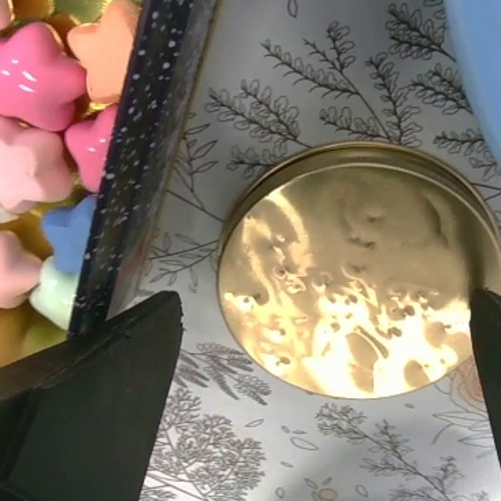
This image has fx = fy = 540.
<question>Relative to the gripper, how far over to the left or right is the gold lid? A rough figure will do.</question>
<answer>1 centimetre right</answer>
